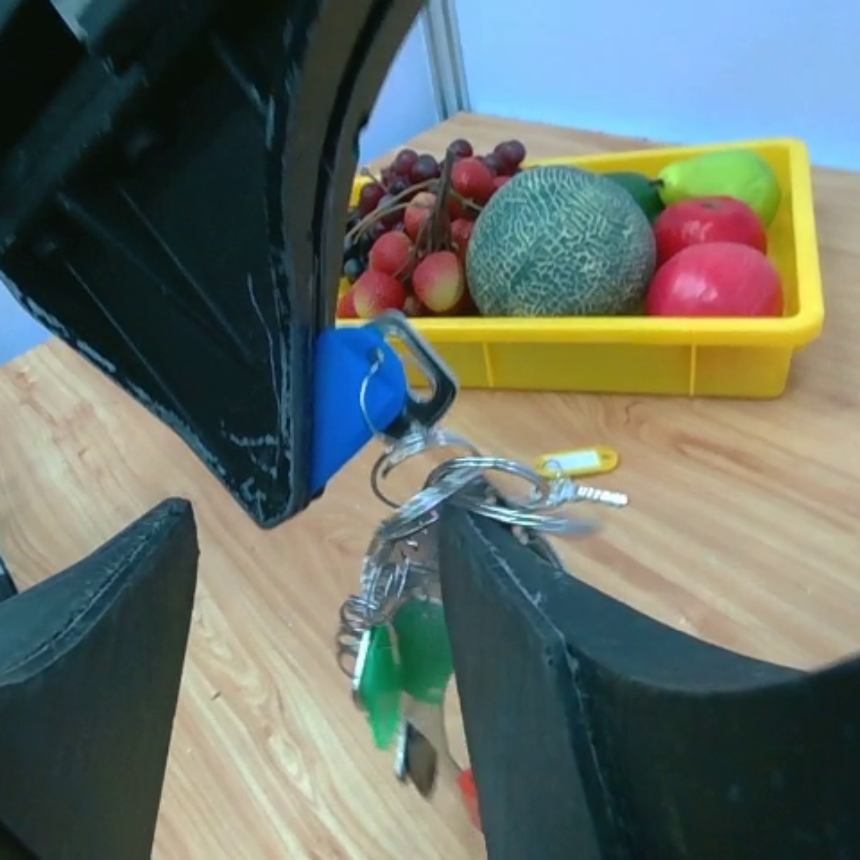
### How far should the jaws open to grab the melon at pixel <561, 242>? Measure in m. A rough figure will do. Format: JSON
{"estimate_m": 0.11}

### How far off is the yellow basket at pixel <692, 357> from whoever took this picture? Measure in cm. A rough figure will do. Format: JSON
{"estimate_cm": 44}

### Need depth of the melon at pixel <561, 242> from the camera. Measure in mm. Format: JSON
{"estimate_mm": 459}

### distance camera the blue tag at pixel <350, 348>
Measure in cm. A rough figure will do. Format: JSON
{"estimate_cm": 15}

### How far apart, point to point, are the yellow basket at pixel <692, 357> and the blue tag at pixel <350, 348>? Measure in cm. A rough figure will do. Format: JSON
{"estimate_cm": 36}

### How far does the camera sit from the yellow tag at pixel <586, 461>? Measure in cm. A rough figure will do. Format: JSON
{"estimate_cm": 45}

